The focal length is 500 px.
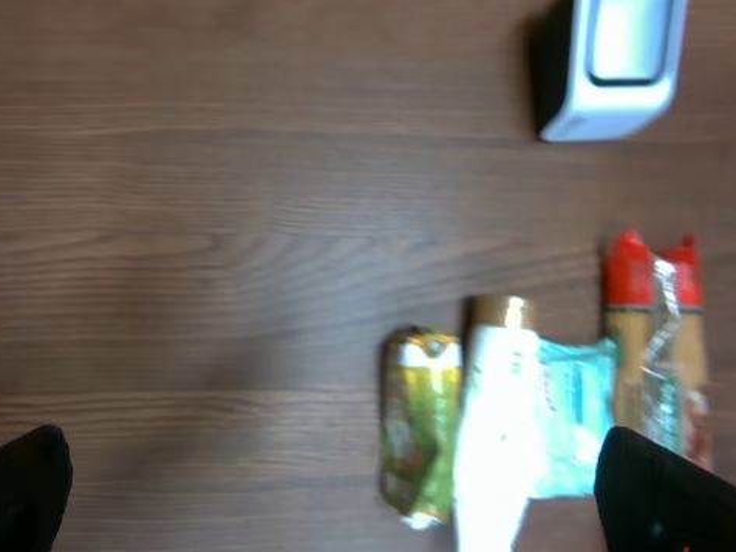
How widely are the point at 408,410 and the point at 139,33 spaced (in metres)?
0.37

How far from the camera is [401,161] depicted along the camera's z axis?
43.6 cm

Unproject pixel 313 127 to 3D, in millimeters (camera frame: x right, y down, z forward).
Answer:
(-47, -125, 422)

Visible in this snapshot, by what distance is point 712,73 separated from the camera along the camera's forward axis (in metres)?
0.51

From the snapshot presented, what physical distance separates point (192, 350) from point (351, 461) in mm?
156

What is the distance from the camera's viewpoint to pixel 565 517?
17.31 inches

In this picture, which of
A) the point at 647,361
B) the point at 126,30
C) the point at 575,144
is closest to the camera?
the point at 126,30

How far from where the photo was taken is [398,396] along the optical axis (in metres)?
0.38

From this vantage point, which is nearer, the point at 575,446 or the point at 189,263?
the point at 189,263

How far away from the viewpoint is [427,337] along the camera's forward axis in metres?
0.37

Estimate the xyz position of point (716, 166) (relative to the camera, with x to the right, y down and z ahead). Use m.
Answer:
(0.330, -0.105, 0.503)

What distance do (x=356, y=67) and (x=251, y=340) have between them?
250 mm

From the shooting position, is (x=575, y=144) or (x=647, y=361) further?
(x=575, y=144)

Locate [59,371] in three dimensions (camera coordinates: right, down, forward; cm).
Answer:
(-23.5, 7.3, 36.2)

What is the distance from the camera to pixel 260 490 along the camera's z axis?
387mm

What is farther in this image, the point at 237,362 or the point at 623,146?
the point at 623,146

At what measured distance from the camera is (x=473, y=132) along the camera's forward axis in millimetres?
453

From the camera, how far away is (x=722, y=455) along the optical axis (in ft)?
1.56

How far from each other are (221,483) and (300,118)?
11.90 inches

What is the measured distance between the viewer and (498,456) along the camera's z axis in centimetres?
39.5

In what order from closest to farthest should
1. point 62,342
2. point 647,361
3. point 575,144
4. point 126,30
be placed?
1. point 62,342
2. point 126,30
3. point 647,361
4. point 575,144

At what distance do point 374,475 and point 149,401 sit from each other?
18.9 cm

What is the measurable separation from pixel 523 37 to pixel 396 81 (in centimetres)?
13.0
